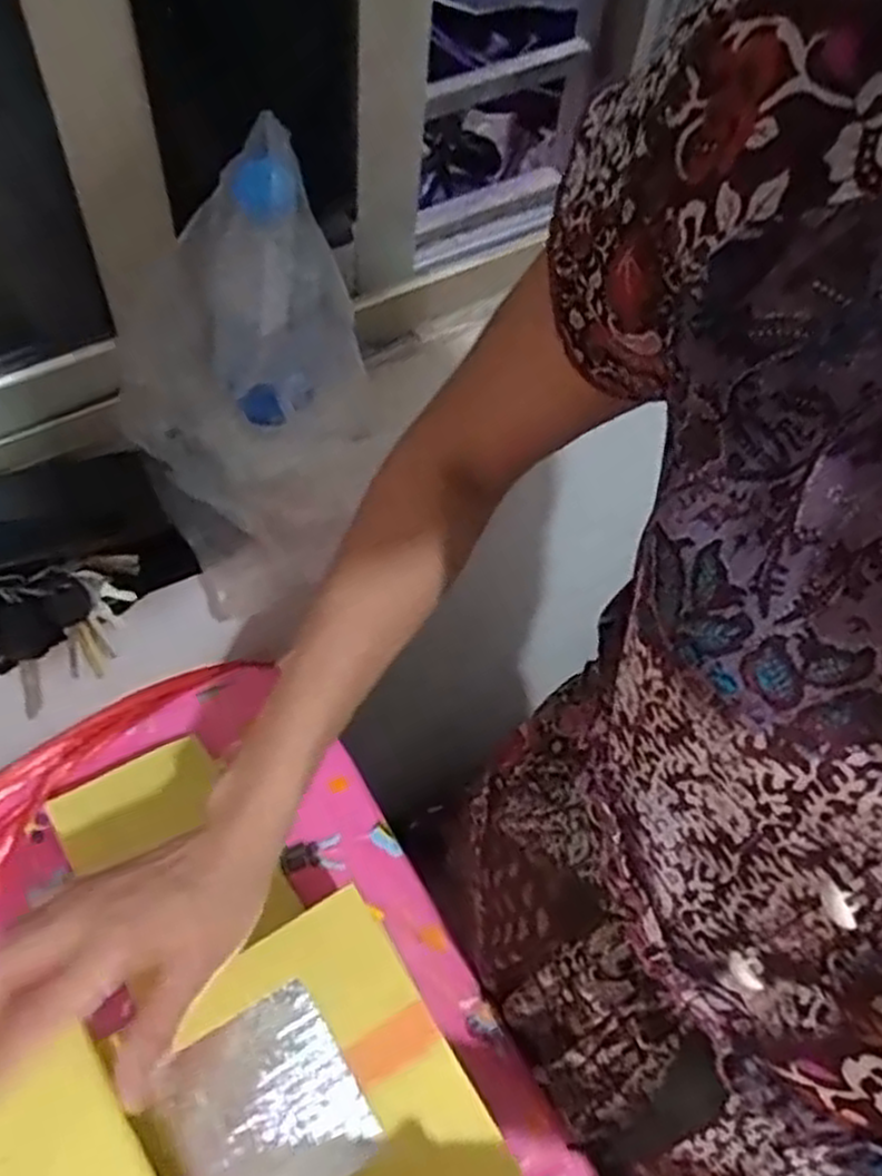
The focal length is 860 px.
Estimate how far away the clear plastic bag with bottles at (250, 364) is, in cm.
51.9
